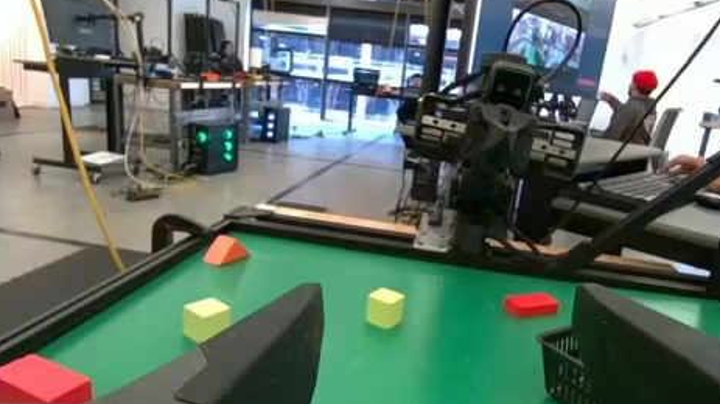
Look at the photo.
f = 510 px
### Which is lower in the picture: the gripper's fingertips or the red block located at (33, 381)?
In the picture, the red block located at (33, 381) appears lower than the gripper's fingertips.

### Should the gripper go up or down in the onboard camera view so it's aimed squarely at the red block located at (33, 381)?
Move down in the image.

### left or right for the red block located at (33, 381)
Left for the red block located at (33, 381).

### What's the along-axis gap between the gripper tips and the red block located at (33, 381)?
18.7 centimeters or so.

